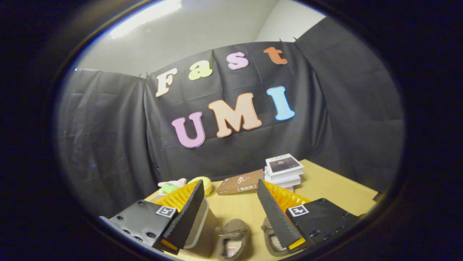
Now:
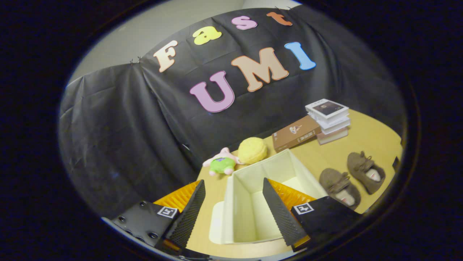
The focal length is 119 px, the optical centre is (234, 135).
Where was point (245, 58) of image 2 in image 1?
[222, 103]
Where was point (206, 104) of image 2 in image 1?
[181, 138]
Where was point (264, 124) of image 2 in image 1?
[225, 167]
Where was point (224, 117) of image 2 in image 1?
[193, 153]
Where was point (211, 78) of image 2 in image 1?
[190, 116]
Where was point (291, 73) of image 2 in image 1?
[264, 123]
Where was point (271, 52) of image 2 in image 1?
[249, 99]
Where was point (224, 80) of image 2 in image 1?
[199, 121]
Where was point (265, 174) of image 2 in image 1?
hidden
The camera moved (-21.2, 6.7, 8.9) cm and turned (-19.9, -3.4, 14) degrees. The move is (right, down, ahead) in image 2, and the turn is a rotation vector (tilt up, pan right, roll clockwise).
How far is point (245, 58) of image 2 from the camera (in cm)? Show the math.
In image 1: (222, 103)
Lens distortion: too large to triangulate
Depth by eye ~ 68.2 cm
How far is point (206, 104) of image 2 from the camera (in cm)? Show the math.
In image 1: (181, 138)
Lens distortion: too large to triangulate
Depth by eye ~ 85.0 cm
